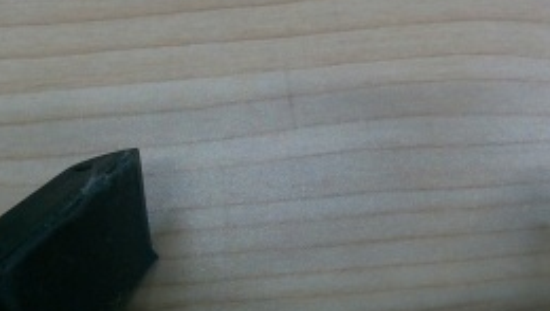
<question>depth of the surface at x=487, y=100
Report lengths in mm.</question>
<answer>109 mm</answer>
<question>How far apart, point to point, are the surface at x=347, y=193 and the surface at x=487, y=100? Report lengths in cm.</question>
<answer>4.3 cm</answer>
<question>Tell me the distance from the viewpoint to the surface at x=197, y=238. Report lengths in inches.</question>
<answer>4.0 in</answer>
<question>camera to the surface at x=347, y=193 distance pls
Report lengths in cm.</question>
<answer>10.3 cm</answer>
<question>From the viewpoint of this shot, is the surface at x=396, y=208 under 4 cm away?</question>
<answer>nope</answer>
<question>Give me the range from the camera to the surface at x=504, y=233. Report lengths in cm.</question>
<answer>9.5 cm</answer>
